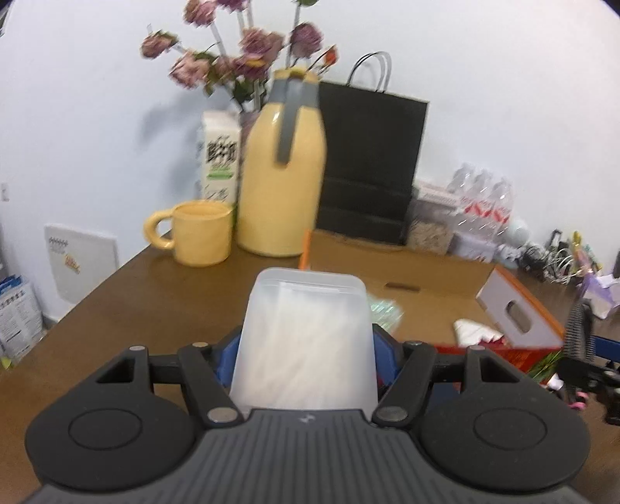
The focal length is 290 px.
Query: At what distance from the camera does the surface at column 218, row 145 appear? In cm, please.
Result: Approx. 49.5 centimeters
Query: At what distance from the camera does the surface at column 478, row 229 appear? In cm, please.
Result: Approx. 64.0 centimeters
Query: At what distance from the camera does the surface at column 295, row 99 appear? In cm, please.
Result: Approx. 35.3 centimeters
